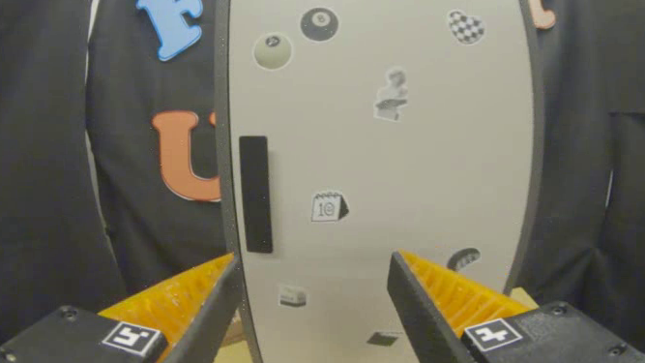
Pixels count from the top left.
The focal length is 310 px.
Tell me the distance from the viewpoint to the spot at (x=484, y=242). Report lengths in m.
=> Roughly 0.362m.
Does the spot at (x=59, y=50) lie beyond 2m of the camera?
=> Nope.
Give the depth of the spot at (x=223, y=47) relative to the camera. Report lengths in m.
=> About 0.335m from the camera.
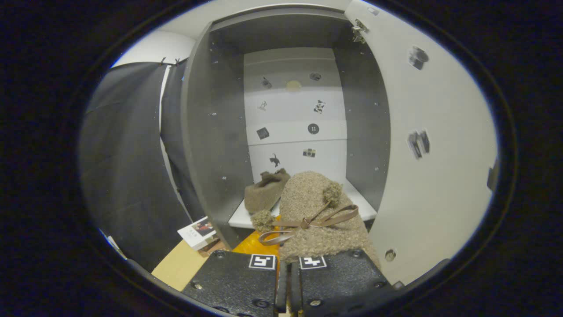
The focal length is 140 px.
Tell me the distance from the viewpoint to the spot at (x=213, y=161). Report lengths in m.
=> Roughly 0.278m.
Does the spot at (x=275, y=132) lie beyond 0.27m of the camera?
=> Yep.
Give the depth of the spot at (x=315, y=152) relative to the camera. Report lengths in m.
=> About 0.507m from the camera.
